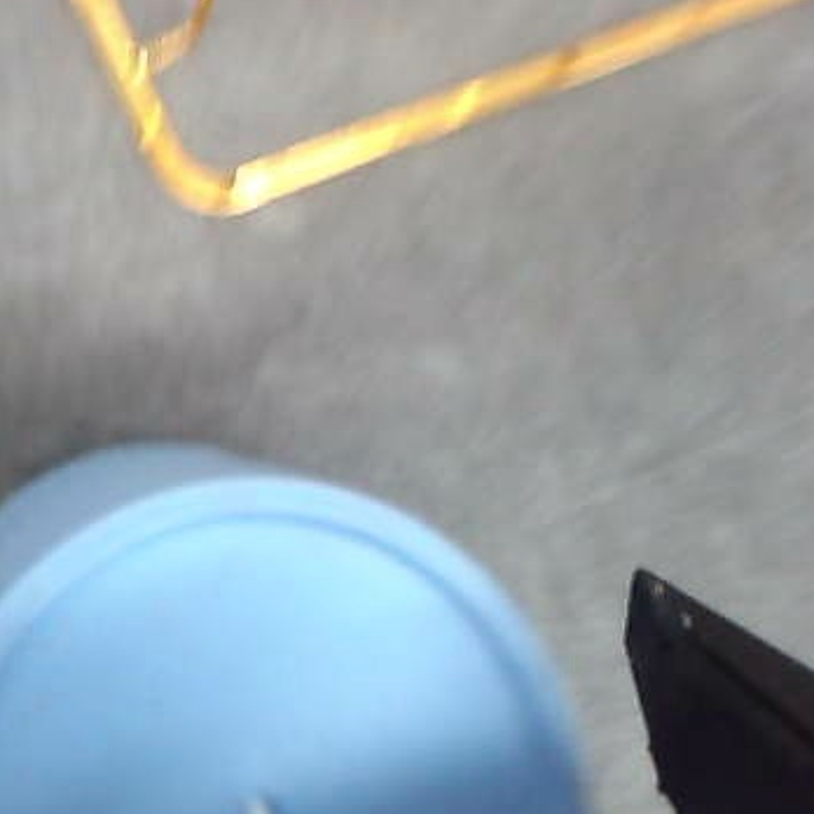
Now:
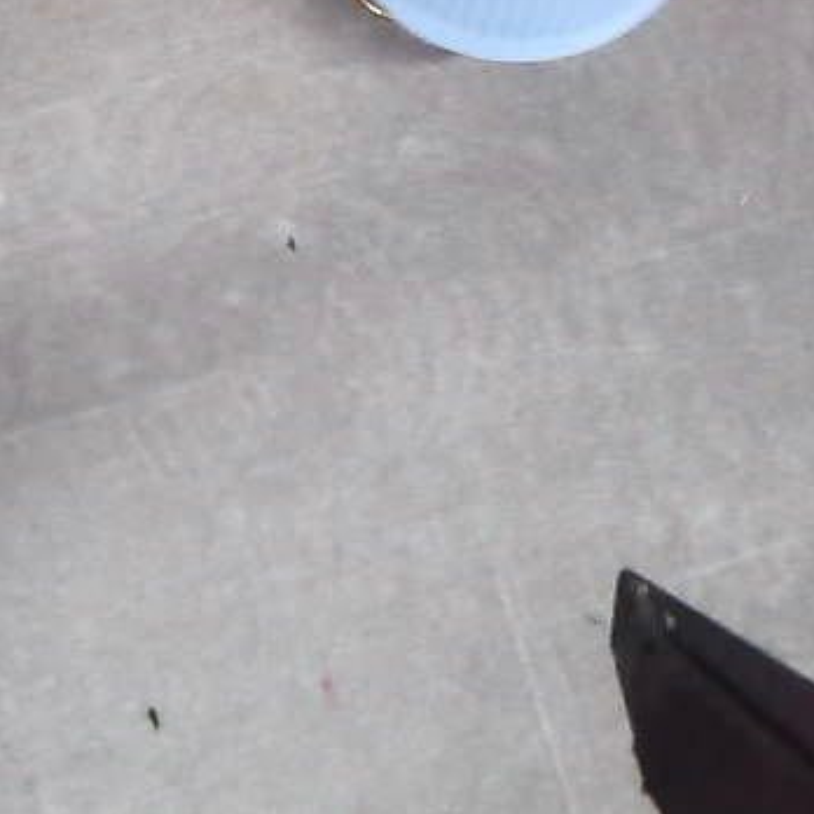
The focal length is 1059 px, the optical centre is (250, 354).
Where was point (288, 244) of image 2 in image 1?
hidden
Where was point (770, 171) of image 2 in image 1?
[735, 373]
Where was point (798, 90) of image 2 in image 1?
[757, 264]
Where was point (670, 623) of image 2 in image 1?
on the gripper
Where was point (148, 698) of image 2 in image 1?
out of view
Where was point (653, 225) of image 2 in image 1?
[599, 456]
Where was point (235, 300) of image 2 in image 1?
hidden
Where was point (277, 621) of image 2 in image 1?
out of view
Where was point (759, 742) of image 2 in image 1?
on the gripper
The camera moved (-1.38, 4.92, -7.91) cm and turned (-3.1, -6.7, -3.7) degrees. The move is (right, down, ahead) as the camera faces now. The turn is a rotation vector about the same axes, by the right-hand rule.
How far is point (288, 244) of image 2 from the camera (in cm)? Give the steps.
In image 1: hidden, so can't triangulate
Depth ~ 28.2 cm
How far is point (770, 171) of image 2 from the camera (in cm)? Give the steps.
In image 1: (735, 373)
Lens distortion: small
Corrected for the turn = (735, 373) rotated by (3.1, 6.7, 3.7) degrees = (893, 352)
Parallax in y = 352 - 171 = 181 px
Pixels from centre = 352 - 354 = -2 px
Depth = (focal length * move down - pixels from centre * move ahead) / parallax = (1059 * 4.92 - (-2) * (-7.91)) / 181 = (5210.28 - 15.82) / 181 = 5194.46 / 181 = 28.7 cm
